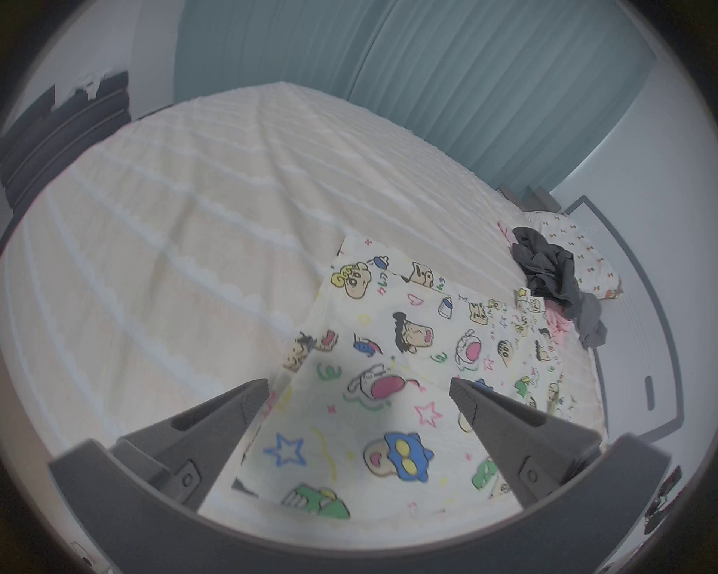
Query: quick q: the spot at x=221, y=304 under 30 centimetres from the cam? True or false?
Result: True.
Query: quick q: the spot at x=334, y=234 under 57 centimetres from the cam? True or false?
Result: True.
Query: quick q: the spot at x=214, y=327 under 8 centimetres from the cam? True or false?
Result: False.
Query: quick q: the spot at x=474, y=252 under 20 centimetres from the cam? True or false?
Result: False.
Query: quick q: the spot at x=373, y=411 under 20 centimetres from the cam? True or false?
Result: True.
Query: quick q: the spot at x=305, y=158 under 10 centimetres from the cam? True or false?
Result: False.
